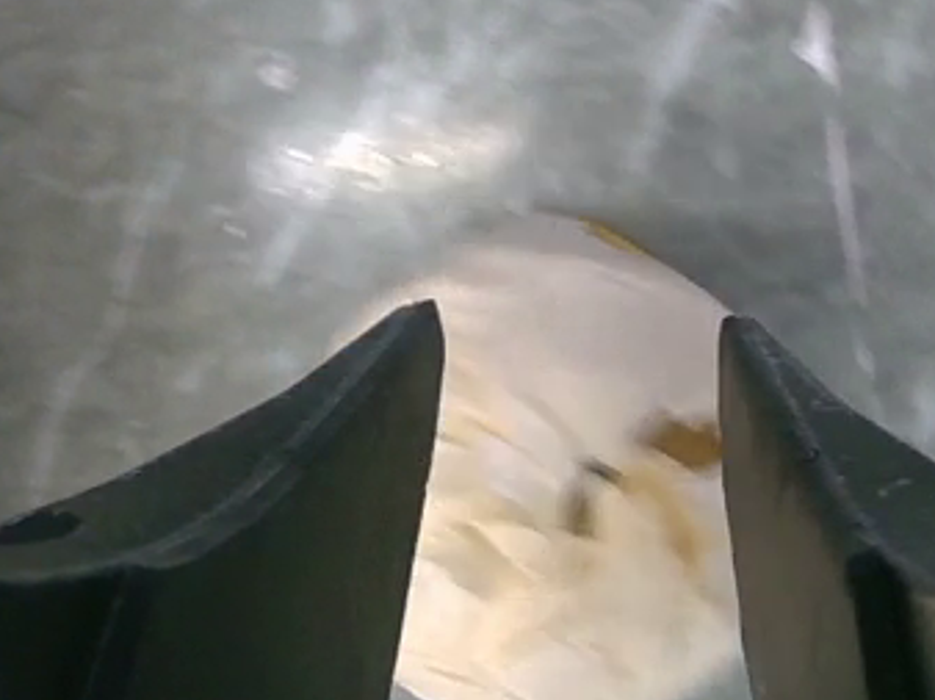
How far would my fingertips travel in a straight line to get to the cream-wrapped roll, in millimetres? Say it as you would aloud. One hundred ten millimetres.
